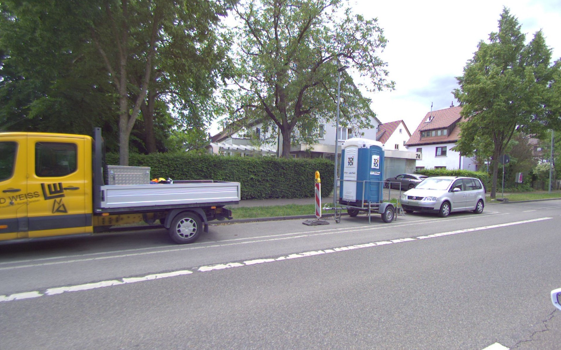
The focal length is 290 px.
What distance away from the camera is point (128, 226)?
7604 millimetres

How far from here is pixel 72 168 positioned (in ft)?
17.5

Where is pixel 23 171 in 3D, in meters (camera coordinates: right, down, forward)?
(-4.40, -0.06, 5.03)

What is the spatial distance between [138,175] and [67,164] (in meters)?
1.18

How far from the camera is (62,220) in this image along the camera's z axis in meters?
5.28

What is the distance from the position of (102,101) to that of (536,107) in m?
22.9

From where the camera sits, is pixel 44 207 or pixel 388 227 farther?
pixel 388 227

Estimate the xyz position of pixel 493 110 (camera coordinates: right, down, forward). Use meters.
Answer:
(13.64, -3.97, 18.43)

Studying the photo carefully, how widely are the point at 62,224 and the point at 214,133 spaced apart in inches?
2255

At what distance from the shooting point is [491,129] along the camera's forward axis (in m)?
21.4

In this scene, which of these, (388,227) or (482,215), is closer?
(388,227)

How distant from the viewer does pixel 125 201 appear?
18.6 ft

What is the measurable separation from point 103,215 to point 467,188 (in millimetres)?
13341

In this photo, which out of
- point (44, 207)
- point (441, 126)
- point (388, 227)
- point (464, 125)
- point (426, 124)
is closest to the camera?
point (44, 207)

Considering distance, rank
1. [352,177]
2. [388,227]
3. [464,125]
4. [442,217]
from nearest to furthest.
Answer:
[388,227]
[352,177]
[442,217]
[464,125]

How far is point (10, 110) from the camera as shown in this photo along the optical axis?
32.6ft

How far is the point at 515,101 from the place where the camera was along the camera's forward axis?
17.5 m

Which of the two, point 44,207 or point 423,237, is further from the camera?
point 423,237

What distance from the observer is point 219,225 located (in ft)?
27.3

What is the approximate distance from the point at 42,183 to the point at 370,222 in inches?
333

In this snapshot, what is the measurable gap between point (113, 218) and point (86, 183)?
95 cm

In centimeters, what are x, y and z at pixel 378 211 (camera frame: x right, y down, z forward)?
(338, 120, 992)

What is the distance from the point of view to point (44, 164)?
593 cm
